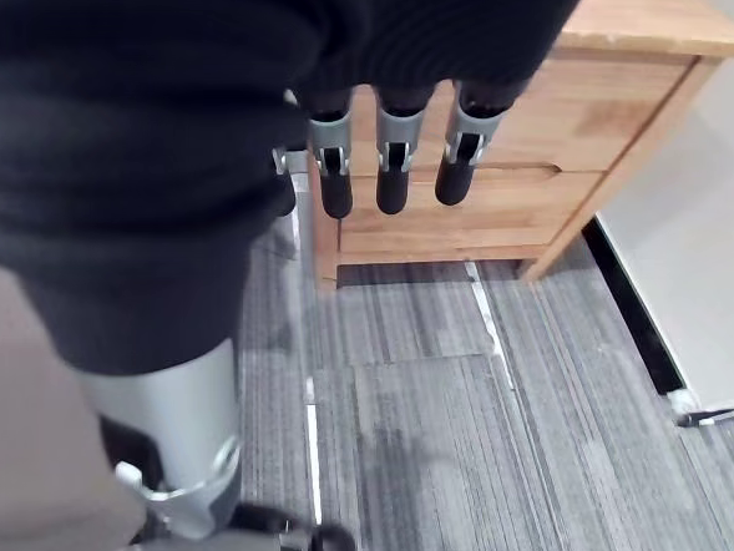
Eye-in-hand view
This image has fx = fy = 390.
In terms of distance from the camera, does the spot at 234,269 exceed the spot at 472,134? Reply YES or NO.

NO.

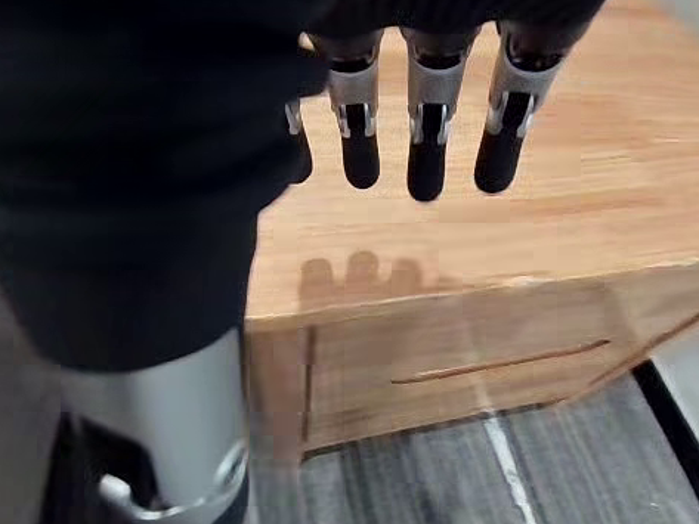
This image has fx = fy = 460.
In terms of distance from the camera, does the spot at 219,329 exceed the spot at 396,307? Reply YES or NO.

NO.

